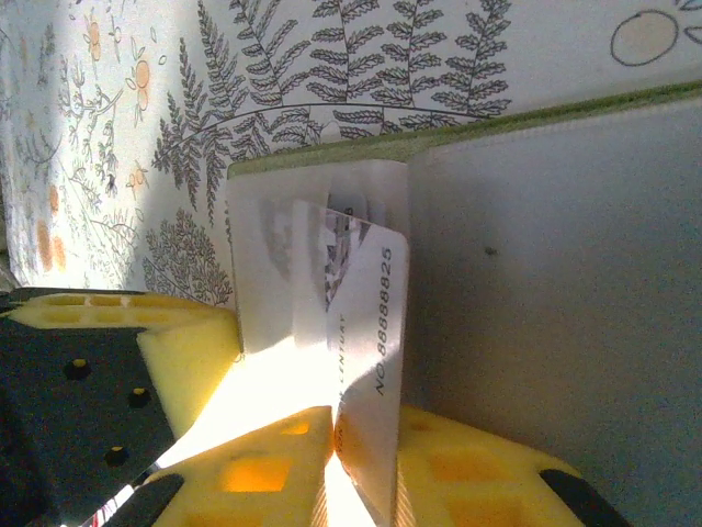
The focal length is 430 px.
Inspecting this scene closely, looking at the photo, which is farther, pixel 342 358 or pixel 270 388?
pixel 270 388

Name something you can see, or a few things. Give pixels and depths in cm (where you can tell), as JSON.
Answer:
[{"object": "whitish credit card", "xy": [371, 329], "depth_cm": 7.8}, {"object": "clear pocket", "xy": [274, 253]}]

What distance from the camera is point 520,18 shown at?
0.249 feet

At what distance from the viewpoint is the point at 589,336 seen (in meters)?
0.075

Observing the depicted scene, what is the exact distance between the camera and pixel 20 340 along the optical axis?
100 mm

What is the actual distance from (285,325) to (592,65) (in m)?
0.095

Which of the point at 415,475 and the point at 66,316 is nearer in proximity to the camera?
the point at 415,475

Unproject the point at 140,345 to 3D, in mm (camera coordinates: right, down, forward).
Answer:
(-57, 22, 114)

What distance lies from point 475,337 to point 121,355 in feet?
0.296

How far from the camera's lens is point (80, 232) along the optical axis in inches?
10.29

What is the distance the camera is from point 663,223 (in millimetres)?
65

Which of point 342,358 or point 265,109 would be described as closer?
point 342,358

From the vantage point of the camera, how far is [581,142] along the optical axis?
0.234ft

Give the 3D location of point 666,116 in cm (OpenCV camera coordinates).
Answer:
(4.7, -2.2, 6.4)

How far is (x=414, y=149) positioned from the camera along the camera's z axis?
93 mm

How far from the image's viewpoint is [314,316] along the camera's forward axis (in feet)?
0.364

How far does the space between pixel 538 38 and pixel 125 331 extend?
116 millimetres

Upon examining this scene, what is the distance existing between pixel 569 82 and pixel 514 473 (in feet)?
0.208
